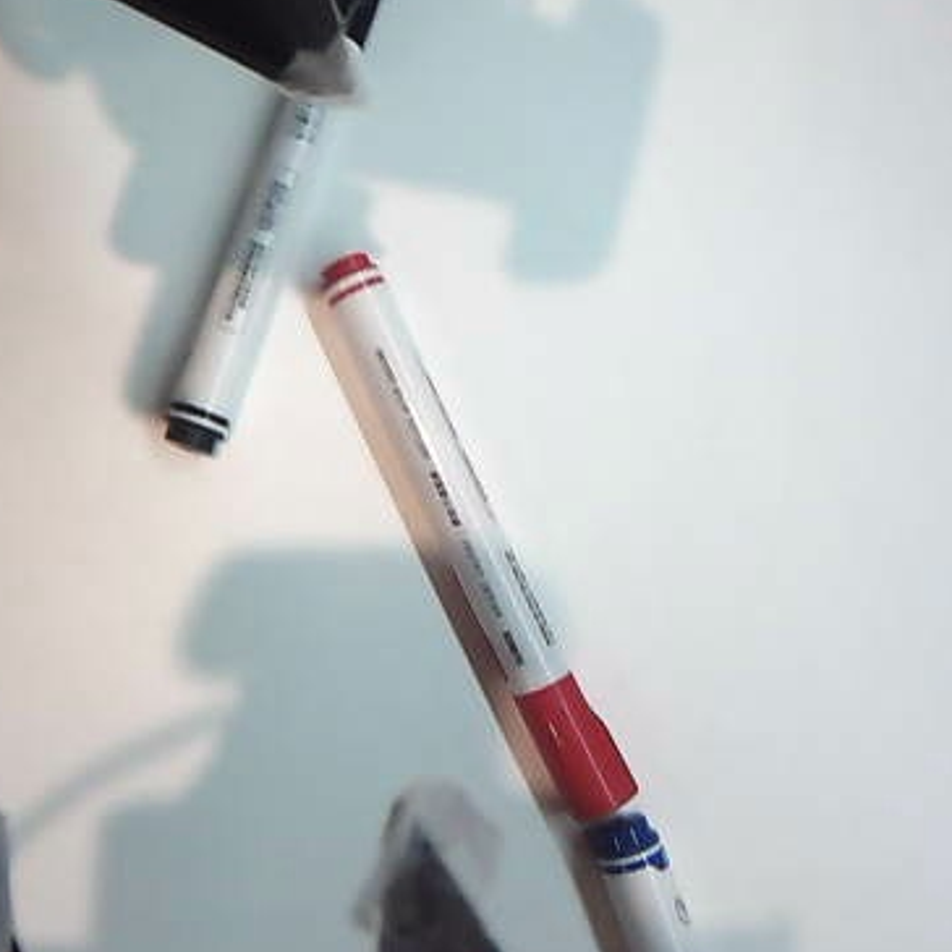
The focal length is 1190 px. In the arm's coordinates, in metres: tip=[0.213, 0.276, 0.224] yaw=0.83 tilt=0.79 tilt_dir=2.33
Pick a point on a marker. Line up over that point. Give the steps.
Marker: pixel (404, 419)
Where the gripper would land: (218, 696)
Error right in the picture ≈ 0.042 m
Error up in the picture ≈ 0.065 m
Picture right, in the arm's axes = (cos(yaw), sin(yaw)) = (cos(0.83), sin(0.83)) = (0.675, 0.738)
Picture up, in the arm's axes = (-sin(yaw), cos(yaw)) = (-0.738, 0.675)
Move = error right × picture right + error up × picture up = 0.042 × (0.675, 0.738) + 0.065 × (-0.738, 0.675) = (-0.020, 0.075) m
New position = tip + move = (0.213, 0.276) + (-0.020, 0.075) = (0.193, 0.351) m
Length of the move = √((-0.020)² + 0.075²) = 0.078 m
Lined up to begin with (within 0.02 m)? 0.078 ≥ 0.02, so no
